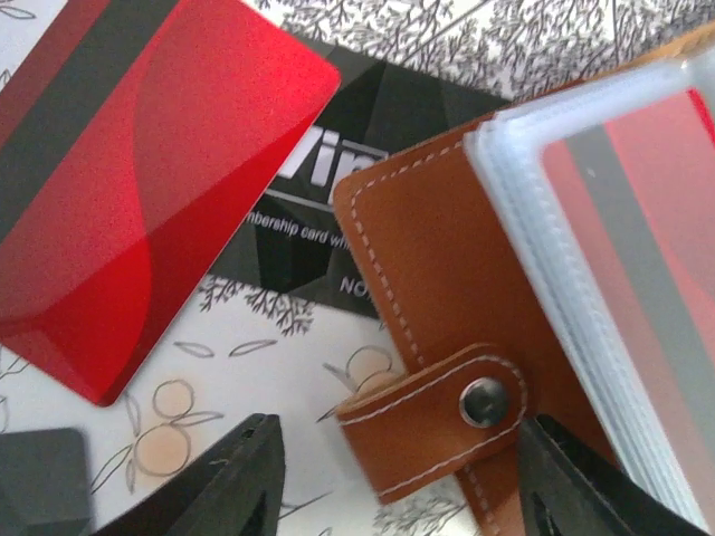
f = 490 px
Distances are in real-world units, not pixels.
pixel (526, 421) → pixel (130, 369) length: 8 centimeters
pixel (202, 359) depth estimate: 10 centimeters
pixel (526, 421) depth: 9 centimeters
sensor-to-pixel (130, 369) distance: 10 centimeters
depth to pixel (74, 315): 10 centimeters
